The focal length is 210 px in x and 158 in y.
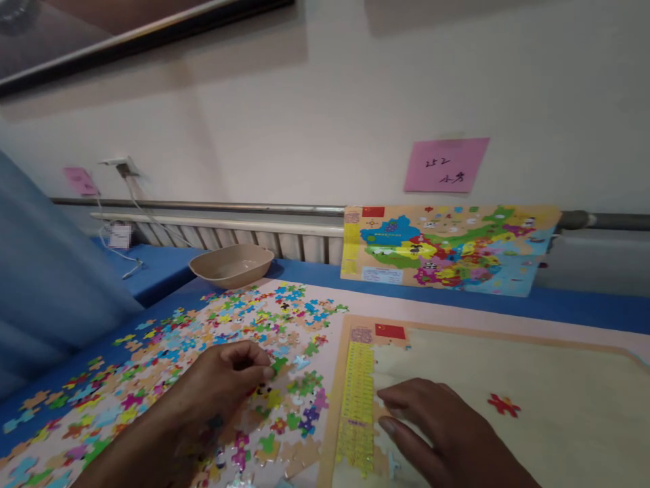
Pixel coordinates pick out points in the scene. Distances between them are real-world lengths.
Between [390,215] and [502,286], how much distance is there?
337 mm

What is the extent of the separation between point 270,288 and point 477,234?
52.7 cm

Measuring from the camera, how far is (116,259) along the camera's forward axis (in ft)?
2.558

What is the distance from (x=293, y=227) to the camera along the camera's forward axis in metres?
0.642

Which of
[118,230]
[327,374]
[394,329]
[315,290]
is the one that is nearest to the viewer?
[327,374]

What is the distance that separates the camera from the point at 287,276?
25.01 inches

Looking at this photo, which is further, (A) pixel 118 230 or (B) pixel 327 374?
(A) pixel 118 230

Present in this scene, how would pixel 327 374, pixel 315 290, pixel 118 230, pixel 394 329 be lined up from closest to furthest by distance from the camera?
pixel 327 374
pixel 394 329
pixel 315 290
pixel 118 230

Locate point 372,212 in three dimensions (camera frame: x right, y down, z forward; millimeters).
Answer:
(116, -104, 544)

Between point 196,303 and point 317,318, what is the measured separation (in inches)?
12.31

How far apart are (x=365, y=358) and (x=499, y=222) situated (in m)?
0.456

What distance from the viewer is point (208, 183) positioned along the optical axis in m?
0.727

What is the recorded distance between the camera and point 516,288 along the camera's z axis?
1.736 ft

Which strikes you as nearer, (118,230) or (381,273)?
(381,273)

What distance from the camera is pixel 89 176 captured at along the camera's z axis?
88.2cm

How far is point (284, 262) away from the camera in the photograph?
730mm

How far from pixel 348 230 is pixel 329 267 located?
7.43 inches

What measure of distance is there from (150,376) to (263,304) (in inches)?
9.70

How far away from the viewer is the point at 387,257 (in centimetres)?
57.4

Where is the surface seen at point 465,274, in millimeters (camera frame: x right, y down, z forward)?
(331, 95, 535)

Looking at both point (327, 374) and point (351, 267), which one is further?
point (351, 267)

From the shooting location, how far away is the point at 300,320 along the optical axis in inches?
17.83

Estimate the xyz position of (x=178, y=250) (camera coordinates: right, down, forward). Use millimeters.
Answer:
(-635, 40, 875)
